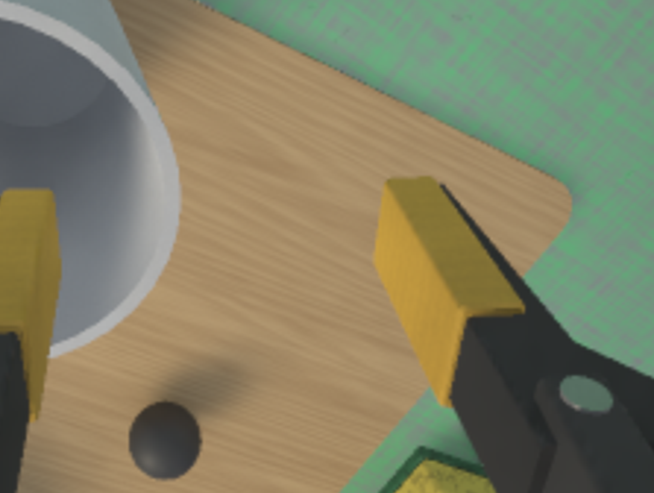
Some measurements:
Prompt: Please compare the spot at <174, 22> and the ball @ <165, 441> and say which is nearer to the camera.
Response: the spot at <174, 22>

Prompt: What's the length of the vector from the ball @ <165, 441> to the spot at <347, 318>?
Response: 8.1 centimetres

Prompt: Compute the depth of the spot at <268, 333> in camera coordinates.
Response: 28.4 centimetres

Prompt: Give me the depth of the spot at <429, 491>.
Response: 32.3 centimetres

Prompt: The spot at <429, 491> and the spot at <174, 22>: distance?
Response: 21.5 centimetres

